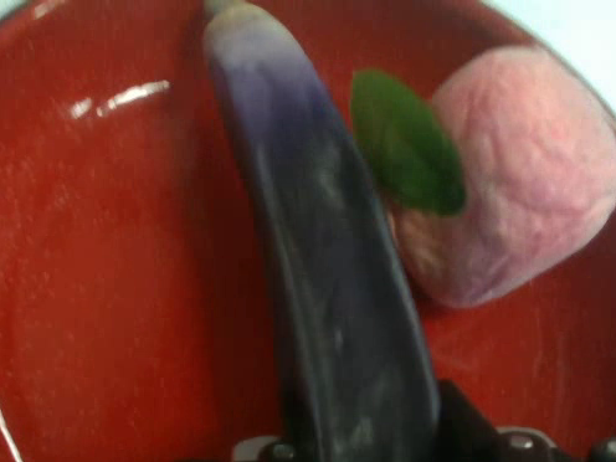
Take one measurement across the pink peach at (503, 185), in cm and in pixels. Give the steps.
Real size: about 6.0 cm
Edges: (435, 95), (561, 263)
Size in pixels = sqrt((561 - 435)^2 + (263 - 95)^2) = 210 px
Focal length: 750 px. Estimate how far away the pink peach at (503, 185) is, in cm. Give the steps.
Depth = focal length * real size / size in pixels = 750 * 6.0 / 210 = 21.4 cm
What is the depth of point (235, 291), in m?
0.244
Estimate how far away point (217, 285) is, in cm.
24.4
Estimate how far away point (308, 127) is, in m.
0.187
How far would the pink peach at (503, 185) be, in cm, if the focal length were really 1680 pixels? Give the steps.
Depth = focal length * real size / size in pixels = 1680 * 6.0 / 210 = 48.0 cm
